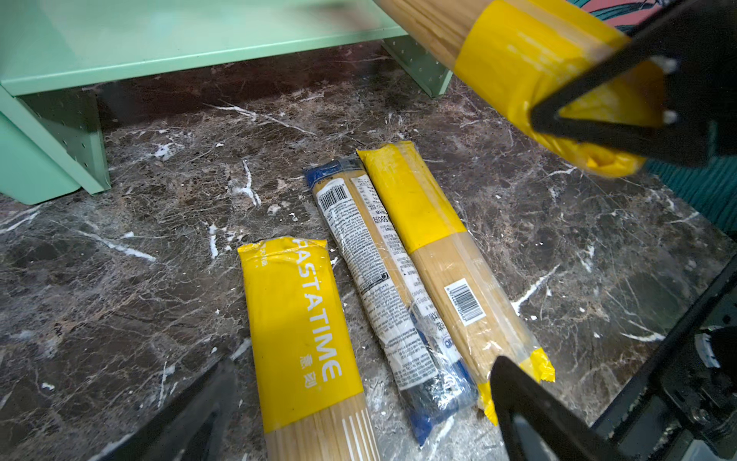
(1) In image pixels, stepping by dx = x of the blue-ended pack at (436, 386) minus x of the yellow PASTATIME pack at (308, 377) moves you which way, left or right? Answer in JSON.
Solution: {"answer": "right"}
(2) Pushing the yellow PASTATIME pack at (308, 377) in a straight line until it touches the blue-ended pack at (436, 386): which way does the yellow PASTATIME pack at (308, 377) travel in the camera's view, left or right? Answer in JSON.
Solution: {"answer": "right"}
